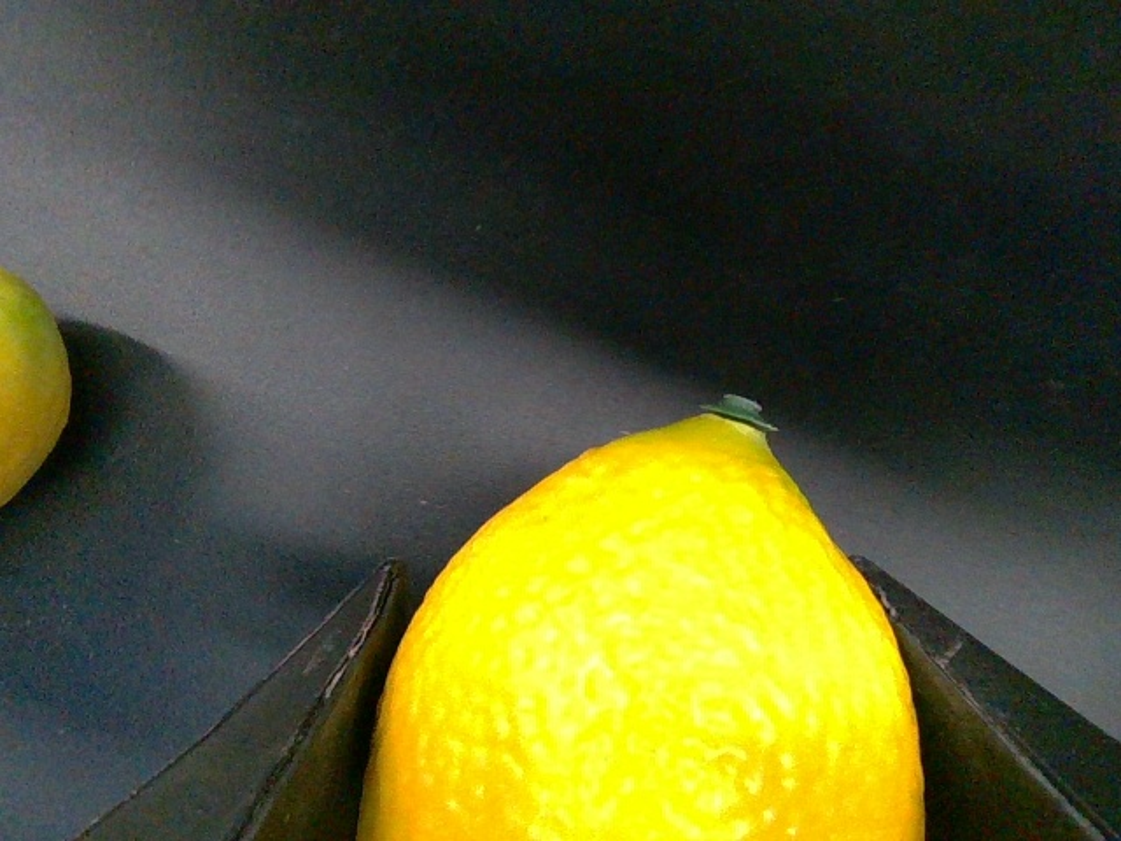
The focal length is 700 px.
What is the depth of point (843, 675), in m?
0.070
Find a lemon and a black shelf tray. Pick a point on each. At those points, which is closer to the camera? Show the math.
Lemon: pixel (648, 666), depth ≈ 6.5 cm
Black shelf tray: pixel (440, 263), depth ≈ 18.5 cm
Comparison: 6.5 < 18.5
Closer: lemon
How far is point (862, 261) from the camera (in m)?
0.188
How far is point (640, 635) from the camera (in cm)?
6.6
